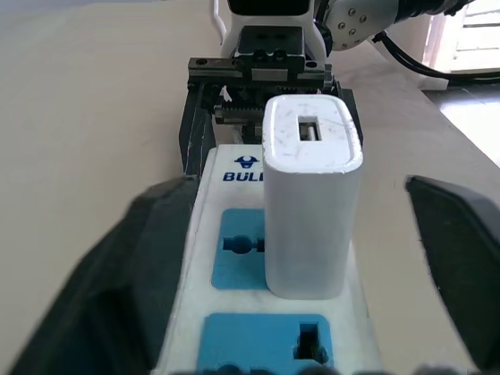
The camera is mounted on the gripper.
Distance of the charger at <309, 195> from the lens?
The range from the camera to the charger at <309, 195> is 8.1 centimetres.
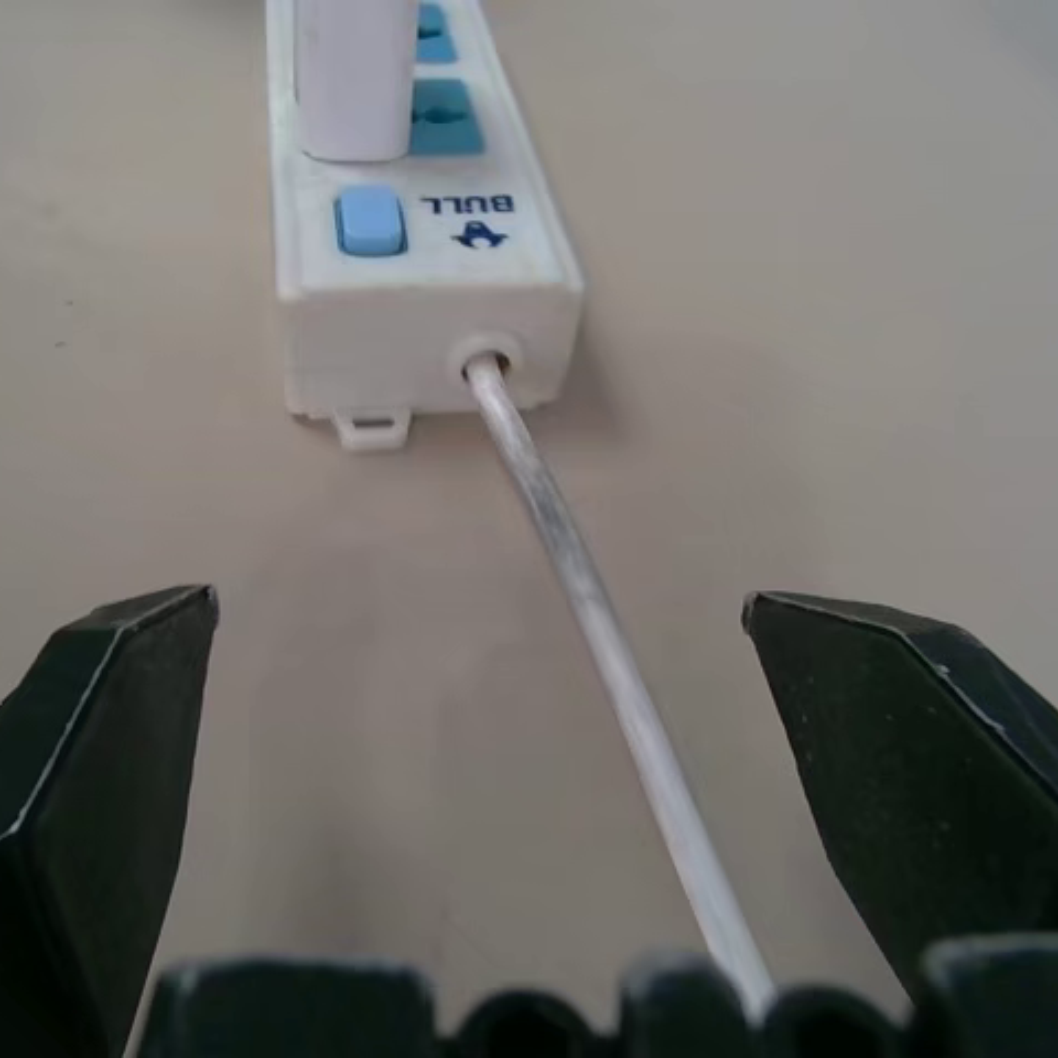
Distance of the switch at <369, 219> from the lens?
The range from the camera to the switch at <369, 219> is 17.3 centimetres.
